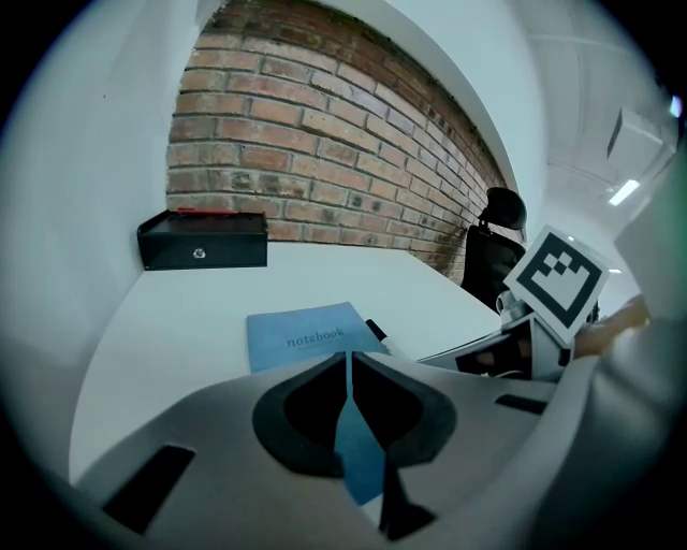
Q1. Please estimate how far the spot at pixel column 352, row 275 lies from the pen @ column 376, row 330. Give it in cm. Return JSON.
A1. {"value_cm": 16.3}

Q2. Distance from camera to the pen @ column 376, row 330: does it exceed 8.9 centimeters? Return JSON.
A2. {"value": true}

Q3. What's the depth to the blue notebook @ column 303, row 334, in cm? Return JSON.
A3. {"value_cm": 18.3}

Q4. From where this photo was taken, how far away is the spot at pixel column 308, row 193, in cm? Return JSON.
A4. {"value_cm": 40.1}

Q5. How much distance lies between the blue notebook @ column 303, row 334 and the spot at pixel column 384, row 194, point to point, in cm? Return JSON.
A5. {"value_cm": 50.2}

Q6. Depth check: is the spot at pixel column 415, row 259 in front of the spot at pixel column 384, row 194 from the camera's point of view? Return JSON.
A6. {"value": false}

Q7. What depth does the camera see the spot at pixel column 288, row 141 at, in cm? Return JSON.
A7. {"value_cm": 30.9}

